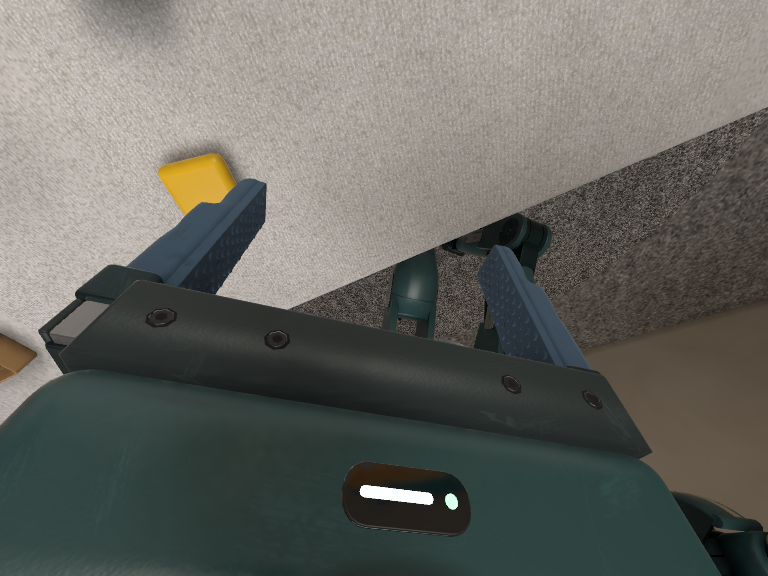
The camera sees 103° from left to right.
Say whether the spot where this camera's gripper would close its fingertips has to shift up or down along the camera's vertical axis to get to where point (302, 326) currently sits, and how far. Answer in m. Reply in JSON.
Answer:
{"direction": "down", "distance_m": 0.035}

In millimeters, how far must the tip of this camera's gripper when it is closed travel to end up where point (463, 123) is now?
299

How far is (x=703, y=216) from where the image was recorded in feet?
4.087

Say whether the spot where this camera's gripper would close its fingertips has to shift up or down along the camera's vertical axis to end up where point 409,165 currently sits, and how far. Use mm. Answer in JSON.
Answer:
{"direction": "up", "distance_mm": 135}

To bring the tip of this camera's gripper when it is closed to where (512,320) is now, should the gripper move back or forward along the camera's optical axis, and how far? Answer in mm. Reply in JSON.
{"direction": "back", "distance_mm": 28}

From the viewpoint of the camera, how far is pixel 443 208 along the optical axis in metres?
0.440

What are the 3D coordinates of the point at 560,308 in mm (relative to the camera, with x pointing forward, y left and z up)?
(1556, -899, -104)

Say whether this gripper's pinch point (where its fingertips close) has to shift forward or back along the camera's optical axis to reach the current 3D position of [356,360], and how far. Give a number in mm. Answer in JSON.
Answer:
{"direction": "back", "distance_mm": 90}

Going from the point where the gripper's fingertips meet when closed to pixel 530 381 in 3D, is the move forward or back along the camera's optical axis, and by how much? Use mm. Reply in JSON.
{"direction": "back", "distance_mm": 81}

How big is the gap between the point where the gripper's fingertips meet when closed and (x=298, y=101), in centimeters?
30.0

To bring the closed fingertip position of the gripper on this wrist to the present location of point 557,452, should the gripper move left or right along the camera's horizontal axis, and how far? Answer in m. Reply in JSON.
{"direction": "right", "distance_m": 0.033}

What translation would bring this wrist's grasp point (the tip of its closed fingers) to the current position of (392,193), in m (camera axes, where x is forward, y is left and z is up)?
(0.276, -0.013, 0.105)

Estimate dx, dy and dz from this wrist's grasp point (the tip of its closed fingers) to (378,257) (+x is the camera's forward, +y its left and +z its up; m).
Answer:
(0.341, 0.008, 0.022)

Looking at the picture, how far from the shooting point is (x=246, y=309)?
62mm

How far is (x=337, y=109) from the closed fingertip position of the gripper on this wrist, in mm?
287

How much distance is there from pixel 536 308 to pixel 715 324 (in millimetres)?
2164

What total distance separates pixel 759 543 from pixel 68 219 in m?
0.979

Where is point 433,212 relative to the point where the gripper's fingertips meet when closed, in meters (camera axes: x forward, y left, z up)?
(0.294, -0.073, 0.083)

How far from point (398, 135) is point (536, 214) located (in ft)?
3.454

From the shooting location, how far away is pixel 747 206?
1.219m
